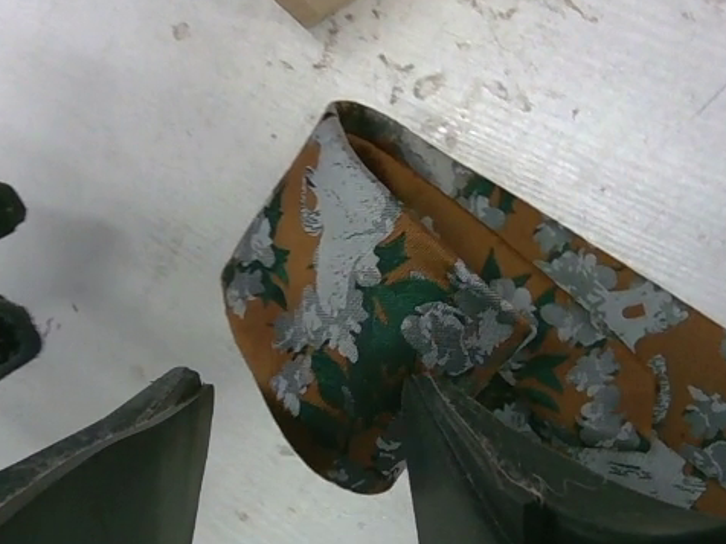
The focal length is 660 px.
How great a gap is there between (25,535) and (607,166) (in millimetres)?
188

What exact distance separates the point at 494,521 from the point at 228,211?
18.4cm

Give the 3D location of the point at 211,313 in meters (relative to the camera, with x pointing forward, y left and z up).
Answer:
(0.243, 0.057, -0.015)

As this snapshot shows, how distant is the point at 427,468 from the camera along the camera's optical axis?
0.121 metres

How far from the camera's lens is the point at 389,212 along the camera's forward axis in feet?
0.493

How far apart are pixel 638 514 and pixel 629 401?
12.6 centimetres

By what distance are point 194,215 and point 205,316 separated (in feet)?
0.125

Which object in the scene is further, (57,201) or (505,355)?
(57,201)

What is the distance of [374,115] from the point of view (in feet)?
0.711

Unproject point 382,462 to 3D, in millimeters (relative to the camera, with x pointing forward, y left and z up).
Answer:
(154, -4, -45)

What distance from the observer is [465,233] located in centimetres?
20.6

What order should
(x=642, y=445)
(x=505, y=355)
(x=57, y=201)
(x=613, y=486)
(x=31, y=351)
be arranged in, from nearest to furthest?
(x=613, y=486)
(x=31, y=351)
(x=505, y=355)
(x=642, y=445)
(x=57, y=201)

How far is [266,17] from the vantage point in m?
0.240

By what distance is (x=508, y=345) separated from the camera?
0.149m

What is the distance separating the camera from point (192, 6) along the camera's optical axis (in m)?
0.250

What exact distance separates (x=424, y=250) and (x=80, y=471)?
8.7 cm

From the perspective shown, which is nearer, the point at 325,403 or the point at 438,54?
the point at 325,403

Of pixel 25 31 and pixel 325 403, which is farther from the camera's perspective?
pixel 25 31

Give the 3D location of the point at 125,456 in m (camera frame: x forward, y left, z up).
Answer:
(0.089, 0.033, -0.026)

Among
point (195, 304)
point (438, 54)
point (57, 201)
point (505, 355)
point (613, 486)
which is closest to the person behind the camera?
point (613, 486)

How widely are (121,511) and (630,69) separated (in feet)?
0.612

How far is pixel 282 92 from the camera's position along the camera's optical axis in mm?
237

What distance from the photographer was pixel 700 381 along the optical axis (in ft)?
0.615
